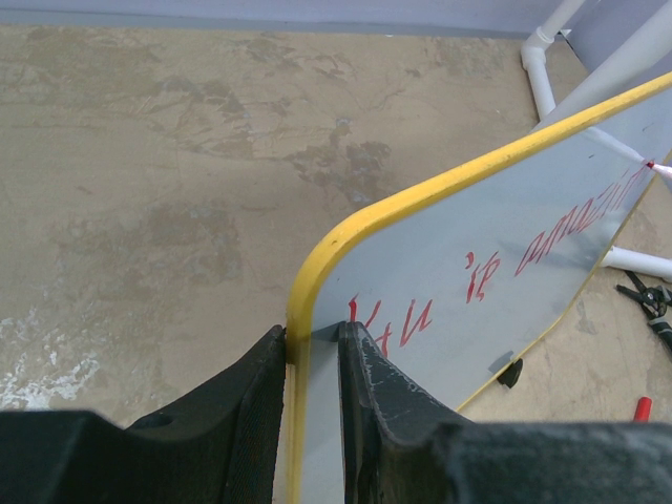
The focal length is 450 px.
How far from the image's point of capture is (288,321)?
0.134 metres

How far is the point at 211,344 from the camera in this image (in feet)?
1.167

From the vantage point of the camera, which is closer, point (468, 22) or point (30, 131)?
point (30, 131)

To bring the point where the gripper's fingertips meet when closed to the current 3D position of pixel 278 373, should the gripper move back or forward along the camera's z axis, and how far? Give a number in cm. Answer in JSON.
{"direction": "back", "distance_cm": 4.7}

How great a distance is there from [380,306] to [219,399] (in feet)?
0.289

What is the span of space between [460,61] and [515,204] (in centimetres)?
54.9

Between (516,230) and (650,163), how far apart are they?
169 mm

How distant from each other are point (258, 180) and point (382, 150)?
159mm

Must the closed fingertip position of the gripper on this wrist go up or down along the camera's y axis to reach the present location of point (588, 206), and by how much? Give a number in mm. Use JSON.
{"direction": "up", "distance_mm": 53}

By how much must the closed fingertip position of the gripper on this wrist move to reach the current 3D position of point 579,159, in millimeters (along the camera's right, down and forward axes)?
(119, -69, 60)

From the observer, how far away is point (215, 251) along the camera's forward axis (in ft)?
1.283

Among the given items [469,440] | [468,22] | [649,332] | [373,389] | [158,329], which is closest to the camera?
[469,440]

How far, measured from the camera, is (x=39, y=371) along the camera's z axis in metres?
0.308

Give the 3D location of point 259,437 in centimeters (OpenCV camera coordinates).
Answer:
(-1.3, 3.3, 7.9)

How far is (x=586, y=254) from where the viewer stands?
0.348m

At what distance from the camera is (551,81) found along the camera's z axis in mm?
727

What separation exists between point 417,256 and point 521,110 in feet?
1.958

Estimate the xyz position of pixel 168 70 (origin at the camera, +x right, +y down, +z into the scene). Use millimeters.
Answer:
(-171, -185, 462)

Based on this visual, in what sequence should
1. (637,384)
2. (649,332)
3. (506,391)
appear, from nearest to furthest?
1. (506,391)
2. (637,384)
3. (649,332)

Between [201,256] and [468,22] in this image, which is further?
[468,22]

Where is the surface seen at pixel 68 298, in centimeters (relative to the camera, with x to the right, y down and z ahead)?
(-19.8, 3.5, 33.4)

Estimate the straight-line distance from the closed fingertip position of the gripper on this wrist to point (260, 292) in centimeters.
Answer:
24.8

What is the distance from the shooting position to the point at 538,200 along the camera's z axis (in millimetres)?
203

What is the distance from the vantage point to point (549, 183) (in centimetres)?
20.2

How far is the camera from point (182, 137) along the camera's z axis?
1.416ft

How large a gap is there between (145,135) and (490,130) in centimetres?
43.7

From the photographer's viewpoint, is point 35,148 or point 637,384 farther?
point 637,384
